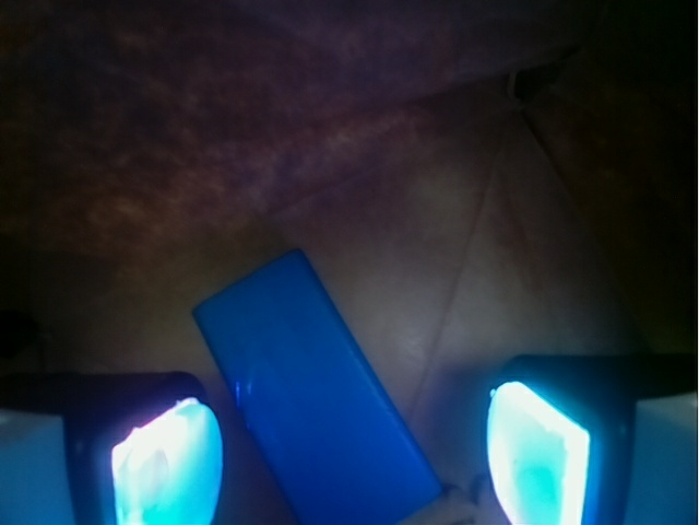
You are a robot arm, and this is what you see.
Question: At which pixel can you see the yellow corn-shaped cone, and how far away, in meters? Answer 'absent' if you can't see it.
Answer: absent

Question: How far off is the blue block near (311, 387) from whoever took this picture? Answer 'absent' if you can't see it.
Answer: Around 0.078 m.

